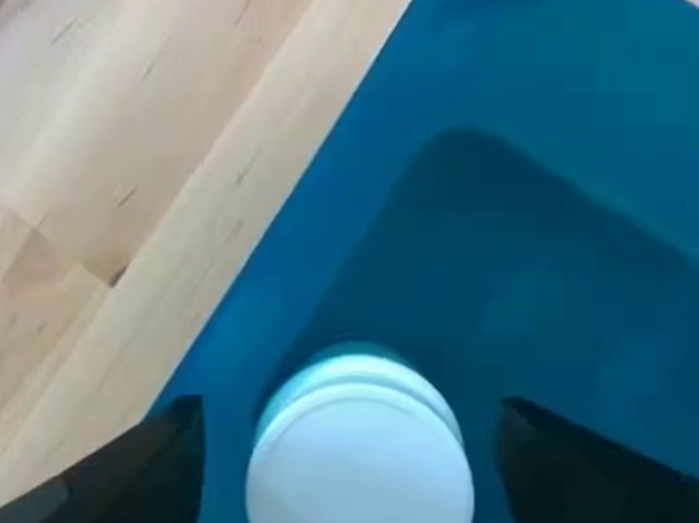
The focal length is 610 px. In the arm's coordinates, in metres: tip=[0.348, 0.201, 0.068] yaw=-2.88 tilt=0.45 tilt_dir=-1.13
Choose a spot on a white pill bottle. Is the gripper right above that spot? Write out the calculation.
White pill bottle: at (363, 482)
Spot straight below the gripper: (354, 424)
Gap right in the picture ≈ 0.001 m
Gap up in the picture ≈ -0.008 m
Picture right, in the arm's axes = (cos(yaw), sin(yaw)) = (cos(-2.88), sin(-2.88)) = (-0.966, -0.259)
Picture up, in the arm's axes = (-sin(yaw), cos(yaw)) = (0.259, -0.966)
Move = gap right * picture right + gap up * picture up = 0.001 * (-0.966, -0.259) + (-0.008) * (0.259, -0.966) = (-0.003, 0.007) m
Target = tip + move = (0.348, 0.201) + (-0.003, 0.007) = (0.345, 0.208) m
Distance to move = sqrt((-0.003)^2 + 0.007^2) = 0.008 m
Lined up (within 0.02 m)? 0.008 < 0.02, so yes
